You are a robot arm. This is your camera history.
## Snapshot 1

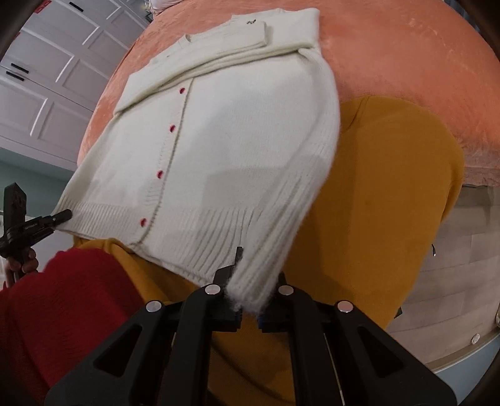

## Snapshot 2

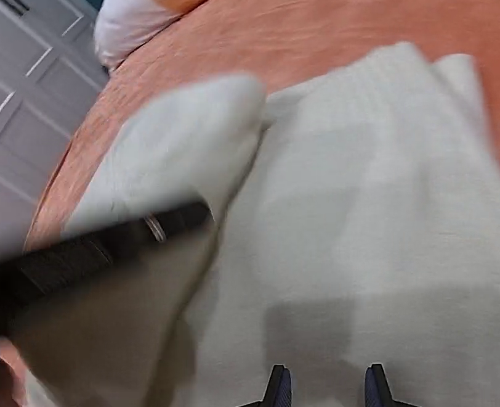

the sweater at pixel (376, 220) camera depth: 0.155m
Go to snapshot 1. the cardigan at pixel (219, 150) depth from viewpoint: 0.205m
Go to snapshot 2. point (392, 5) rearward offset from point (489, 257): 0.197m
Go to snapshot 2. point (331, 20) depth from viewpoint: 0.363m
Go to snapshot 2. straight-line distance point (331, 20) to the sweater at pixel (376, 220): 0.291m
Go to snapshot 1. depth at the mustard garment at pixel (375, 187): 0.137m
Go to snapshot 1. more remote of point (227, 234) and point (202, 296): Point (227, 234)
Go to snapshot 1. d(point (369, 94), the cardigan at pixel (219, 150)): 0.203m
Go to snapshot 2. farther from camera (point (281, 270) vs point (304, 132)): Point (304, 132)
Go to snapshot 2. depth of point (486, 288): 0.110m
